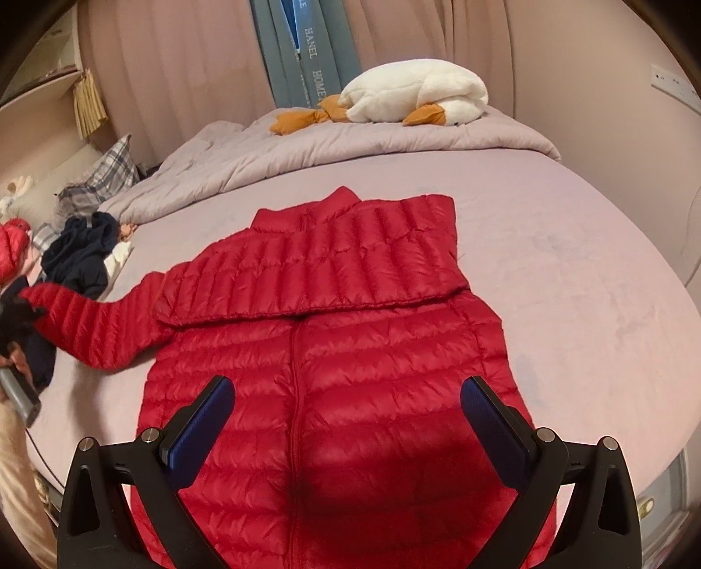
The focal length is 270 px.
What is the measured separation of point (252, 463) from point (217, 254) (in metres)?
0.32

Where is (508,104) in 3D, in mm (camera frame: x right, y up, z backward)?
(884, 1095, -1004)

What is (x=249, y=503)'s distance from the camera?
6.19 inches

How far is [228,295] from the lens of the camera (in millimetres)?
307

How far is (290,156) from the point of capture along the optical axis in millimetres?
643

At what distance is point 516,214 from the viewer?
38.9 centimetres

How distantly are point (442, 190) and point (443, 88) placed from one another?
0.41 metres

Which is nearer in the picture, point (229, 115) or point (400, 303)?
point (400, 303)

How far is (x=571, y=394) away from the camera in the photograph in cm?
18.5

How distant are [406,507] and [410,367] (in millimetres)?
119

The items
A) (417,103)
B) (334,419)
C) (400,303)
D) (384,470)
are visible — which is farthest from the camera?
(417,103)

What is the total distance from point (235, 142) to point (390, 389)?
113.3 cm

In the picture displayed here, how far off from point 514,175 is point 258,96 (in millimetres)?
1246

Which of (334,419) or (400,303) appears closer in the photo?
(334,419)

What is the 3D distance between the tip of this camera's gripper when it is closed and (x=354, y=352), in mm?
112

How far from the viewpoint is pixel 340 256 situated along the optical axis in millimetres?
312

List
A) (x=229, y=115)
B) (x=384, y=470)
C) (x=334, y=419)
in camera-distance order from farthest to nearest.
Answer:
(x=229, y=115) → (x=334, y=419) → (x=384, y=470)

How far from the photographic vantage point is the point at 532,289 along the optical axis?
0.911 ft

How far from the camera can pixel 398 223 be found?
0.31 m

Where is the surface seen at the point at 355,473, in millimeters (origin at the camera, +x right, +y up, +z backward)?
(5, -127, -170)

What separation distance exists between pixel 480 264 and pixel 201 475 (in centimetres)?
39.6

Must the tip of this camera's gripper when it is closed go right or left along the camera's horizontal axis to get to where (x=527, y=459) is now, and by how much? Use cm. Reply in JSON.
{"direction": "right", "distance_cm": 5.0}

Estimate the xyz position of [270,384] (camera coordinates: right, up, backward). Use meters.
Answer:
(-0.072, -0.077, -0.231)

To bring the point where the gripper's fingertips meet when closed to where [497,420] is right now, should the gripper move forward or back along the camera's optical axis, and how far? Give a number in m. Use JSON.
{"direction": "back", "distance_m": 0.055}

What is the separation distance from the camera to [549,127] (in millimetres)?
835

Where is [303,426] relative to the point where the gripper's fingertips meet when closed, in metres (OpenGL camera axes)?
(-0.038, -0.066, -0.072)

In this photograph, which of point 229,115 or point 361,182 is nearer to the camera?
point 361,182
